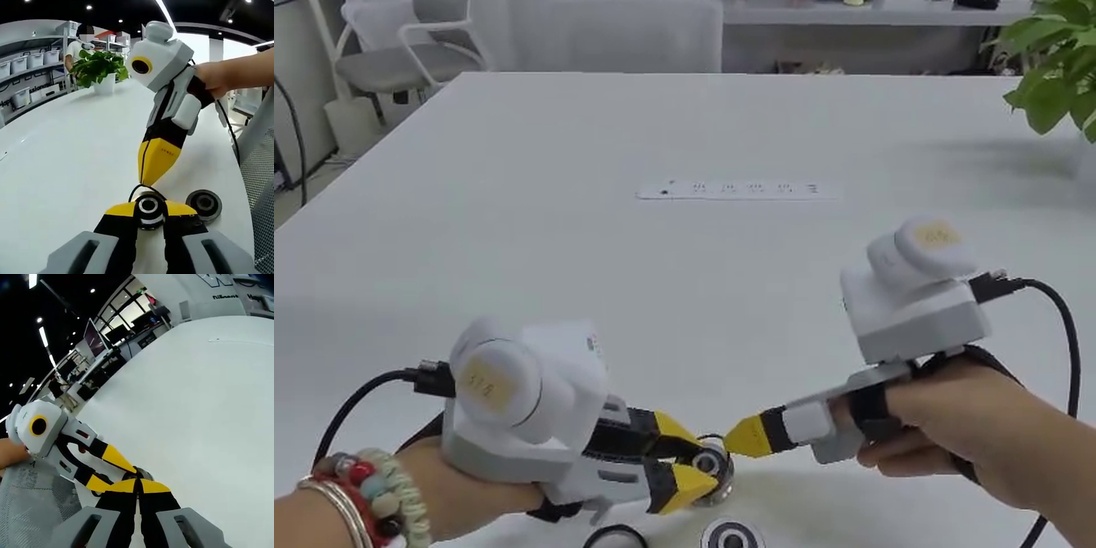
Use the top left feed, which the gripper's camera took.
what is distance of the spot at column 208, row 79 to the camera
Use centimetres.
16.2 centimetres

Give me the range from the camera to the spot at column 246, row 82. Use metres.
0.151 metres

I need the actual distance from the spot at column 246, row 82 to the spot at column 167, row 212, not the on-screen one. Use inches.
9.0 inches

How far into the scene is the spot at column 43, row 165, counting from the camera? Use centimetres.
21.4 centimetres

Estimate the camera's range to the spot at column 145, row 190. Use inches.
6.3 inches

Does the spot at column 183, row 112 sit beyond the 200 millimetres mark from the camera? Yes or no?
no

